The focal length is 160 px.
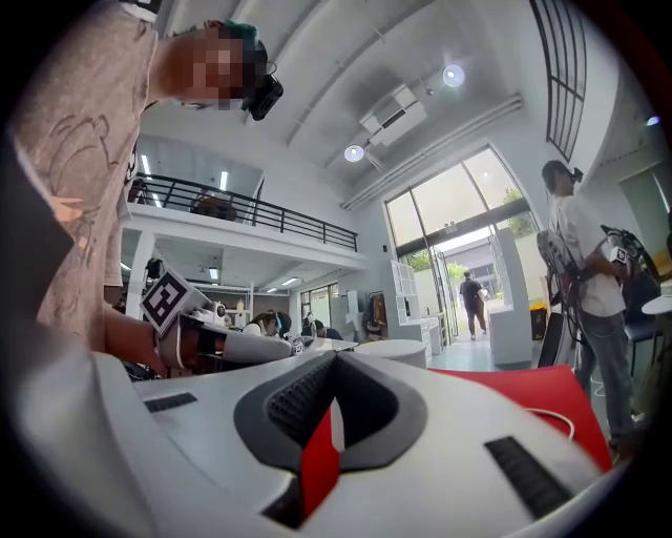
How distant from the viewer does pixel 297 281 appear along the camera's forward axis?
4.867 m

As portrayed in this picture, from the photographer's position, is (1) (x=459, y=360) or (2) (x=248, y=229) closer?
(1) (x=459, y=360)

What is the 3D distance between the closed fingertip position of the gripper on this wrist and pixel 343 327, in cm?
379.3

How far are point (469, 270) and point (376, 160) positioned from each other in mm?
3344

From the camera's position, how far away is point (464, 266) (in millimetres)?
2750

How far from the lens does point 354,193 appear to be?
175.73 inches

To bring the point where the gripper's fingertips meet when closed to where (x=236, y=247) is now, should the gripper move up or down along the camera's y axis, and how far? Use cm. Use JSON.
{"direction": "up", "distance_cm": 40.5}

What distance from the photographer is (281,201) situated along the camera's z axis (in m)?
3.276

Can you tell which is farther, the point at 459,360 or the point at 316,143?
the point at 316,143

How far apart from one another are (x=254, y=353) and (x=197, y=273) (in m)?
4.660

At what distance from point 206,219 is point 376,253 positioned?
3643 mm

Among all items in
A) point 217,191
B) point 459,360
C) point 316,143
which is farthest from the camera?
point 316,143

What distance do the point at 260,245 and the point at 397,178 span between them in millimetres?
3567

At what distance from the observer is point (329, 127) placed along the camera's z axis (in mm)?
3036

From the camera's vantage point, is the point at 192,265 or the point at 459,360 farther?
the point at 192,265

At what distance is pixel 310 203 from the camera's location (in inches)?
146.73

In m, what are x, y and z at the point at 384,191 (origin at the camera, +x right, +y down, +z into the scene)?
(1.309, -2.064, 3.956)

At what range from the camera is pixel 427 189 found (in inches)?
132.00

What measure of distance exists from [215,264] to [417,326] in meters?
4.240

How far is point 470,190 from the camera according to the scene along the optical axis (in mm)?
2547

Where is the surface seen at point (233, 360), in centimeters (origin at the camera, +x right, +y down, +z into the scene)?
(-10.1, 9.2, 12.6)

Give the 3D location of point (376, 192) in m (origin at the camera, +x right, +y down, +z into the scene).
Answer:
(1.081, -2.036, 3.993)

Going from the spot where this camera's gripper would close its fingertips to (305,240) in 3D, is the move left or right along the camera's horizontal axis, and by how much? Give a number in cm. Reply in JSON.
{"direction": "left", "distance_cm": 64.8}

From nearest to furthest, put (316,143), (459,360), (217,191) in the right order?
1. (459,360)
2. (217,191)
3. (316,143)

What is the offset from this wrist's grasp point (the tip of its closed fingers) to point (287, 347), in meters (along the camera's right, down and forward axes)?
(-0.046, 0.032, 0.047)

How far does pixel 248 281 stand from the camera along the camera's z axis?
4345mm

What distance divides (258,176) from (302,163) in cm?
123.9
